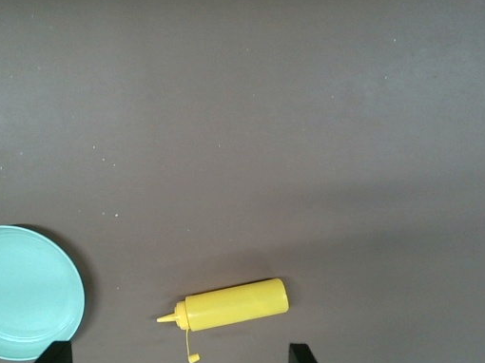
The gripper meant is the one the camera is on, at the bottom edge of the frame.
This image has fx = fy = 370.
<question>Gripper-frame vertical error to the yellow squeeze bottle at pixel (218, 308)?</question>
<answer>100 millimeters down</answer>
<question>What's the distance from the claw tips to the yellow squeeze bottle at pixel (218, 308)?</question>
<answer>about 335 millimeters</answer>
